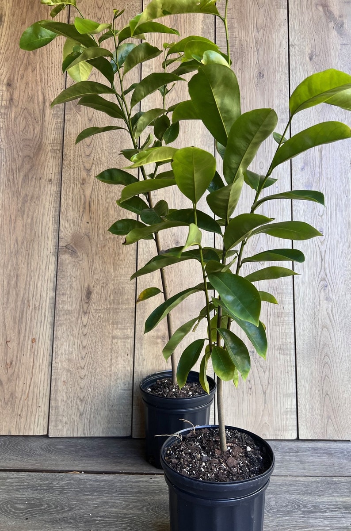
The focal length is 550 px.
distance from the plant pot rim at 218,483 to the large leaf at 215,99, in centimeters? 54.2 centimeters
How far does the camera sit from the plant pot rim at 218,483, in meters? 0.804 meters
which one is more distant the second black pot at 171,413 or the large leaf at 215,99 the second black pot
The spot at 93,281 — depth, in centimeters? 129.0 centimeters
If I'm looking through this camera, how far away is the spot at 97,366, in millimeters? 1283 millimeters
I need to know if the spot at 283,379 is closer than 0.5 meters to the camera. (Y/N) N
